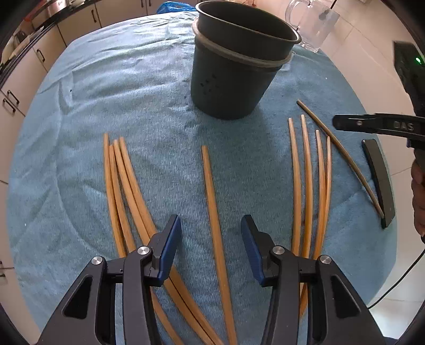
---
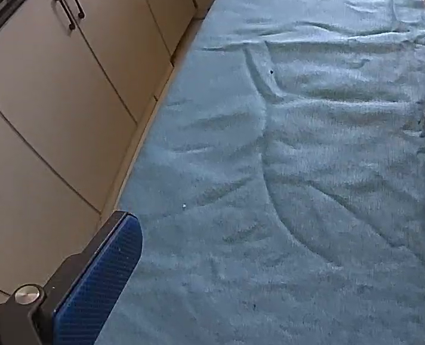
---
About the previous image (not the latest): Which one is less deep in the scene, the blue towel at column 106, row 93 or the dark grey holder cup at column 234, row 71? The dark grey holder cup is nearer.
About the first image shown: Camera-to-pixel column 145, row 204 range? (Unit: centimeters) 12.3 cm from the camera.
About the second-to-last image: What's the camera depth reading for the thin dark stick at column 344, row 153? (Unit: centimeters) Roughly 17.0 cm.
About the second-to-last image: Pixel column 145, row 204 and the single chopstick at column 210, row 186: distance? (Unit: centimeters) I'd say 5.6 cm.
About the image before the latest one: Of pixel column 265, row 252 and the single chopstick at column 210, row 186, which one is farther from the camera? The single chopstick at column 210, row 186 lies farther out.
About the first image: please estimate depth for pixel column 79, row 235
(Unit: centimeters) 10.8 cm or so.
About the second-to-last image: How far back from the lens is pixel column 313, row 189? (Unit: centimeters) 15.0 cm or so.
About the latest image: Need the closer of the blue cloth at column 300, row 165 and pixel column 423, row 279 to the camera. pixel column 423, row 279
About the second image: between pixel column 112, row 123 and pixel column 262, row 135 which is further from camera Pixel column 112, row 123 is more distant.
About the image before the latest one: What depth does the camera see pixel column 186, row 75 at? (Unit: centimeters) Looks like 17.0 cm.
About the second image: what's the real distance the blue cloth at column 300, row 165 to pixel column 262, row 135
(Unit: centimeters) Just about 5.7 cm.
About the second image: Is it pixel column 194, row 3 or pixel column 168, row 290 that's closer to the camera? Looks like pixel column 168, row 290.
